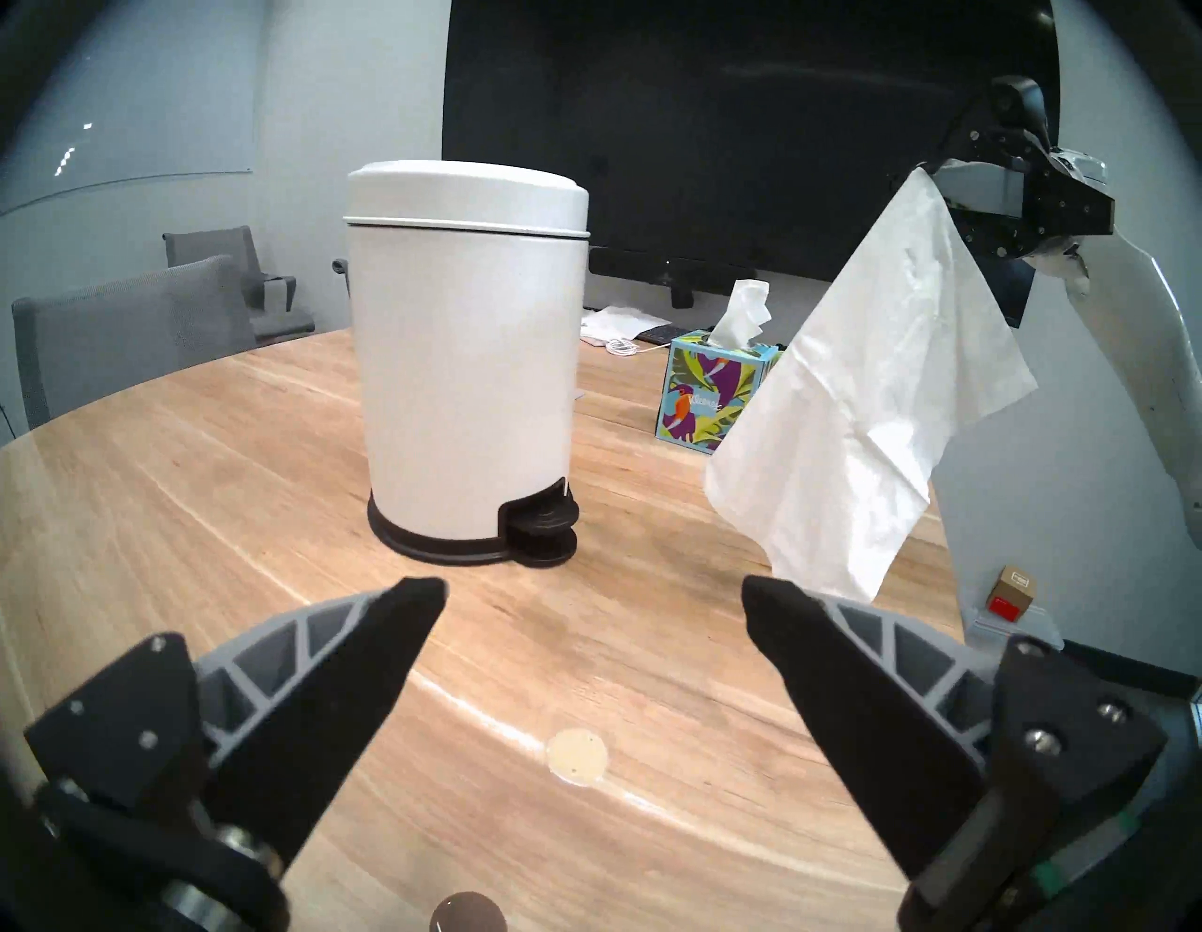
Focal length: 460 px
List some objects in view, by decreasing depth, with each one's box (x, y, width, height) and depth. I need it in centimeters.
1. gray chair: [162, 225, 153, 119], 192.4 cm
2. small brown box: [989, 566, 47, 48], 108.8 cm
3. black television: [443, 0, 616, 307], 104.4 cm
4. colorful tissue box: [656, 331, 127, 122], 54.2 cm
5. white trash can: [345, 161, 243, 405], 25.6 cm

